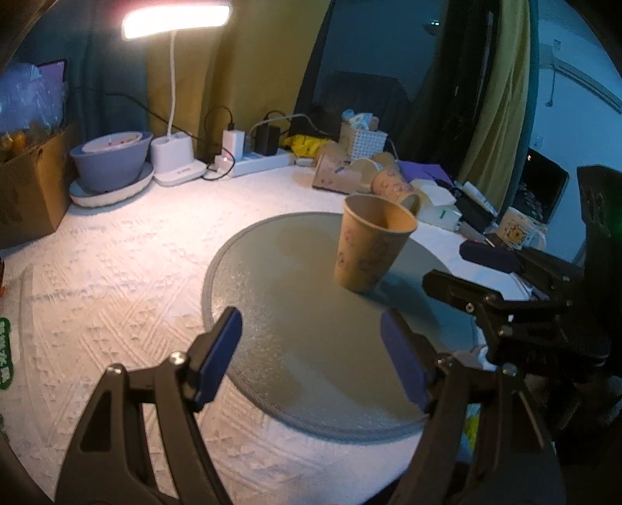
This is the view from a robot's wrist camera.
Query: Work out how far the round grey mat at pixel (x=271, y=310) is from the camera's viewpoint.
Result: 8.1 in
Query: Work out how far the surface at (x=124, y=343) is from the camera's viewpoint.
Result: 5.5 in
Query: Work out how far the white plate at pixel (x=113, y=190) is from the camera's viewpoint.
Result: 11.3 in
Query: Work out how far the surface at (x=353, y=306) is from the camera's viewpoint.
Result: 8.9 in
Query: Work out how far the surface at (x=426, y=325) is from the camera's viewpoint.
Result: 8.6 in
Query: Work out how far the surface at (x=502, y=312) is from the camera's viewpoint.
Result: 3.5 in
